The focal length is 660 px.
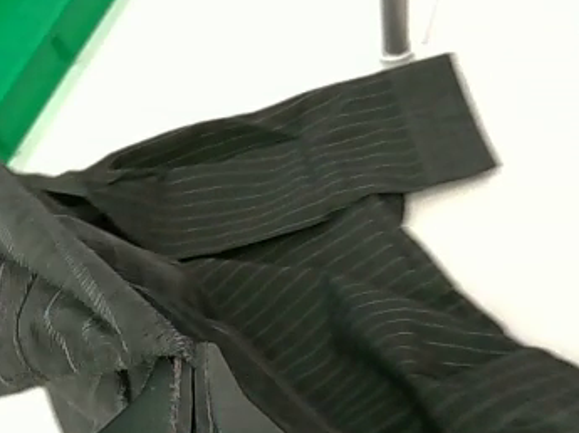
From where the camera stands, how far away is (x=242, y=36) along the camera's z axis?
670 mm

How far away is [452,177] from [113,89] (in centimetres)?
35.2

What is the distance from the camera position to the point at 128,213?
0.52 metres

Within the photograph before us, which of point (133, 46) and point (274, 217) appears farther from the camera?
point (133, 46)

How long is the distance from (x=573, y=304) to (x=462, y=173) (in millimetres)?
122

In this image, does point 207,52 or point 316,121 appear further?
point 207,52

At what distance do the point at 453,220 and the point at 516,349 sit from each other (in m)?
0.13

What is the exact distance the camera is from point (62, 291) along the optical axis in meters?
0.16

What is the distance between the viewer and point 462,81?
0.56 meters

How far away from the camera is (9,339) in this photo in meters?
0.17

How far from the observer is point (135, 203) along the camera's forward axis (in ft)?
1.73

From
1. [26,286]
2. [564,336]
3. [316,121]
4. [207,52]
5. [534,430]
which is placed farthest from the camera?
[207,52]

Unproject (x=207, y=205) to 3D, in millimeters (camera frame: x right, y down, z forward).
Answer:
(-68, -9, 536)

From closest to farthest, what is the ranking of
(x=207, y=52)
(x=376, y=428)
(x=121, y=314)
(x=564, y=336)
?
(x=121, y=314)
(x=376, y=428)
(x=564, y=336)
(x=207, y=52)

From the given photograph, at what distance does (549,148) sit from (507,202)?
0.06 metres

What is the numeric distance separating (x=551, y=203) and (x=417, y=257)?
0.12 metres

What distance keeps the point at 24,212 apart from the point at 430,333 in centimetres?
29.8

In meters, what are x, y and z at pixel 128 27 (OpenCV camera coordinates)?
(-0.175, -0.205, 0.715)

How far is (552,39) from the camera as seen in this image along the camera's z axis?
0.59 meters

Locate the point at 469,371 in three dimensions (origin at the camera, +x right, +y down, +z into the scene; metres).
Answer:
(0.105, 0.092, 0.398)

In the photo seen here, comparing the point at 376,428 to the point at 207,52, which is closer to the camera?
the point at 376,428

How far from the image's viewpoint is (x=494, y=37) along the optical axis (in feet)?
1.98

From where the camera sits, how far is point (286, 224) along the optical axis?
0.50 m
